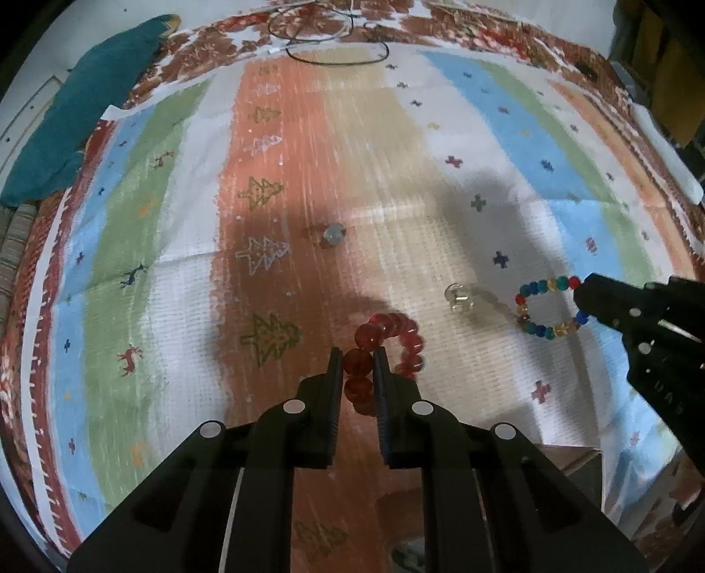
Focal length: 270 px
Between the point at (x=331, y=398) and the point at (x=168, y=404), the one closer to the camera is the point at (x=331, y=398).
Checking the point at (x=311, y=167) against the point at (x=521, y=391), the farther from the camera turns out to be the point at (x=311, y=167).
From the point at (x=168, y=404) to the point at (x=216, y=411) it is 4.5 cm.
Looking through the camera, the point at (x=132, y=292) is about 18.6 cm away.
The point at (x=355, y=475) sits 14.6 cm from the camera.
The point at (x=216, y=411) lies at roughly 15.5 cm from the camera.
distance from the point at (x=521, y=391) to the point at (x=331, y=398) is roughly 16.4 cm
